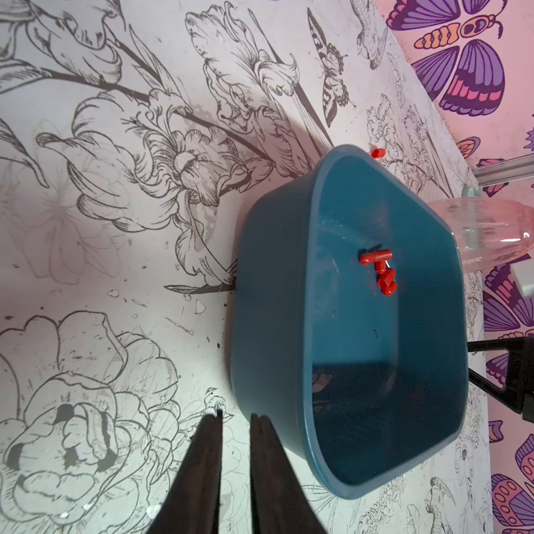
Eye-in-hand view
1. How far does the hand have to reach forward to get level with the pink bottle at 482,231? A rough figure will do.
24 centimetres
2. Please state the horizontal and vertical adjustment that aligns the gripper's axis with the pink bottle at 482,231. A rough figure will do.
right by 26 centimetres, then down by 3 centimetres
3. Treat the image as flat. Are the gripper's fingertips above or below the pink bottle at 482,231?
below
